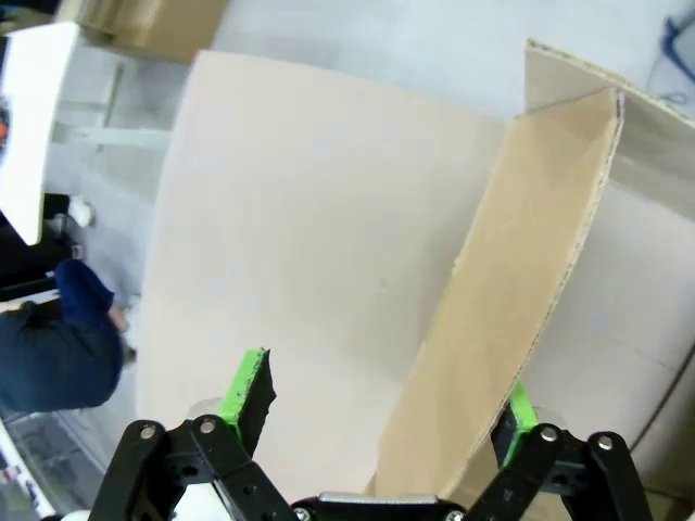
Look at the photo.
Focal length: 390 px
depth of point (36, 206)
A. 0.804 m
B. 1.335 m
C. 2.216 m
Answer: A
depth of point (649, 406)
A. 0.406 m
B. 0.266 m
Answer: B
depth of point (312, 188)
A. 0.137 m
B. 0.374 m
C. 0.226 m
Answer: B
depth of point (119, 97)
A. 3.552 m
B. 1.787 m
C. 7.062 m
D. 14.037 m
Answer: B
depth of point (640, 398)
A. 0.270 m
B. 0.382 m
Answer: A
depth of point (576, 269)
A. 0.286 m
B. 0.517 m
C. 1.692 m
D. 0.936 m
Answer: A
